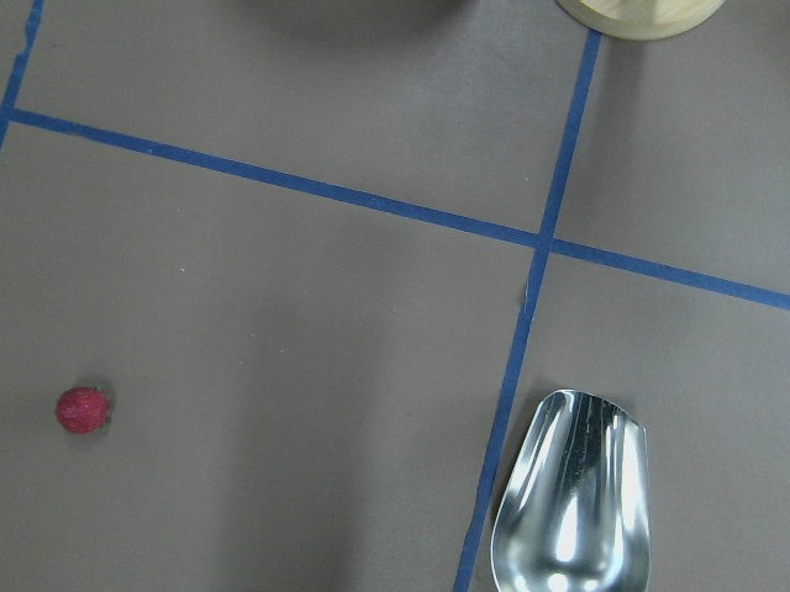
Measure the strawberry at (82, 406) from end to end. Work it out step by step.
Actual span ≈ 3.1 cm
Edges: (82, 387), (82, 434)
Apparent span = 434 − 387 = 47 px
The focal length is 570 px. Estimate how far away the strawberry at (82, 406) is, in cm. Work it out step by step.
Depth = focal length × actual span ÷ apparent span = 570 × 3.1 ÷ 47 = 37.6 cm
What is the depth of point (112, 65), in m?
0.415
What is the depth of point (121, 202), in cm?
40.8
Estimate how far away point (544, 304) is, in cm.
39.8
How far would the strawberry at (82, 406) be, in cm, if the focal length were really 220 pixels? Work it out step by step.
Depth = focal length × actual span ÷ apparent span = 220 × 3.1 ÷ 47 = 14.5 cm
